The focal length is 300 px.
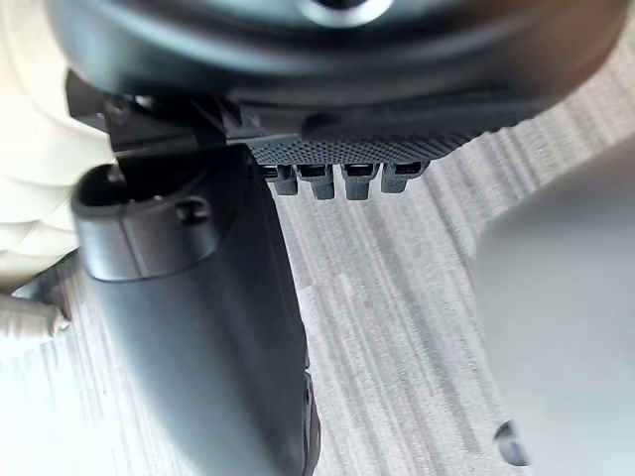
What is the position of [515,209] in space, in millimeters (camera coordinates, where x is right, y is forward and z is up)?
(51, 80, 9)

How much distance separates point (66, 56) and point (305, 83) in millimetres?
36

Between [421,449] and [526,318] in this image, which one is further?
[421,449]

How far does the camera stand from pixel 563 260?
0.213 feet

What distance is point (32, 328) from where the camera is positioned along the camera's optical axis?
955 millimetres

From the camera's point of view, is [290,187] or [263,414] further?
[290,187]

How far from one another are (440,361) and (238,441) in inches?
20.75

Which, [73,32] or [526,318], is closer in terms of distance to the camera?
[73,32]

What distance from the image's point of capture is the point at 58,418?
98.1 centimetres

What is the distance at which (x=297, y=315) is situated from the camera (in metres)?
0.081

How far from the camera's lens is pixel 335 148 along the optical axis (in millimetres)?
77

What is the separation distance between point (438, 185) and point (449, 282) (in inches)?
6.68

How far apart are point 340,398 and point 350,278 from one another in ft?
0.777

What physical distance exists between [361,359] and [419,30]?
1.932 feet

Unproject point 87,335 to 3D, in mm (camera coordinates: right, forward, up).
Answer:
(-759, 943, -301)

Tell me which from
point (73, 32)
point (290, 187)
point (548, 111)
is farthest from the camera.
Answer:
point (548, 111)

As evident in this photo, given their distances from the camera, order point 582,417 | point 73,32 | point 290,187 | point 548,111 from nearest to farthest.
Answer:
point 73,32 < point 582,417 < point 290,187 < point 548,111

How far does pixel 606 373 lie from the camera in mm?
59

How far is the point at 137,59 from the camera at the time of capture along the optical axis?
0.043m

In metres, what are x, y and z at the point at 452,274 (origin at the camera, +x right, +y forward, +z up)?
(0.220, 0.512, -0.056)

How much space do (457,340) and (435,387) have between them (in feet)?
0.303

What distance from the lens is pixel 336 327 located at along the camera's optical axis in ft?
1.942

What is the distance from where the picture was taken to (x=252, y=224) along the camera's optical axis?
0.062m
